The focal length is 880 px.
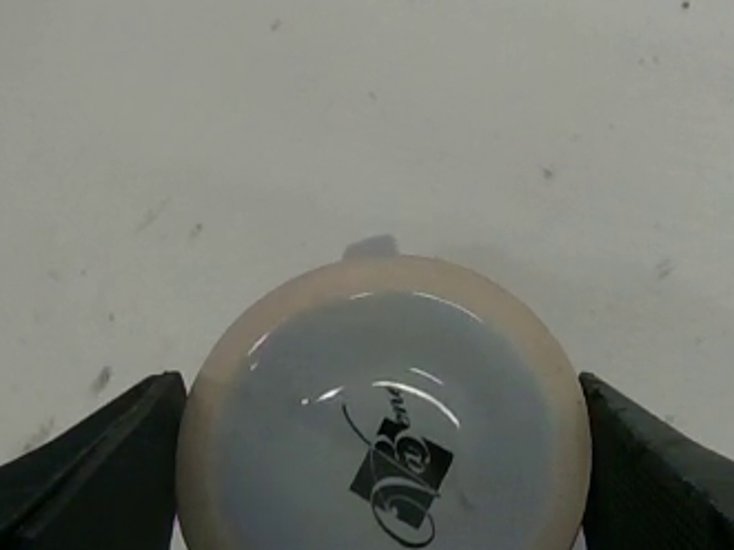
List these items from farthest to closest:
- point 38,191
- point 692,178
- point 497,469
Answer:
point 38,191
point 692,178
point 497,469

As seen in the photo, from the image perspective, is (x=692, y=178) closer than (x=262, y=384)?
No

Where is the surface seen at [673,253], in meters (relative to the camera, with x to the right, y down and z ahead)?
(0.088, -0.006, 0.248)

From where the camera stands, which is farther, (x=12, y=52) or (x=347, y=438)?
(x=12, y=52)

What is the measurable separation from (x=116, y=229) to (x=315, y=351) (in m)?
0.15

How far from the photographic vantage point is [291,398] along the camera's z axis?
0.15m

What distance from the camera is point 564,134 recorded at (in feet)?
0.87

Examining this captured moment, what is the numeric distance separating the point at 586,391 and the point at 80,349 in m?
0.18

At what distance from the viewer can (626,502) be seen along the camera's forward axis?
11.2cm

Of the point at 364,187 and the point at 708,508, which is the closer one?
the point at 708,508

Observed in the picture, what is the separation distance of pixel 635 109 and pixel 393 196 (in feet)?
0.26

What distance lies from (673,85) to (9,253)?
0.710ft

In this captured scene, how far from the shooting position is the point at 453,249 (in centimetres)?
25.9

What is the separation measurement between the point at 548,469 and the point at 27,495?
78 mm

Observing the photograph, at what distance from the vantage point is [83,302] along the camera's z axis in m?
0.27

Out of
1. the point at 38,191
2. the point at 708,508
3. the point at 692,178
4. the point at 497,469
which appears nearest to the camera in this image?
the point at 708,508

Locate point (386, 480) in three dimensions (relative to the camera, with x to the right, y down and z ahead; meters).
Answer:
(0.003, 0.033, 0.142)

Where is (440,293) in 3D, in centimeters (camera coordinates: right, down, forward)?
(1.2, 0.3, 14.7)

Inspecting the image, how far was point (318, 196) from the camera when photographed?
0.893 feet

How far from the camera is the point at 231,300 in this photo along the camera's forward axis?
0.27m

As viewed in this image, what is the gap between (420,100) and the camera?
0.910ft

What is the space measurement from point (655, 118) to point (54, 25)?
0.21 meters

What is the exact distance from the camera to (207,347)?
0.861 ft
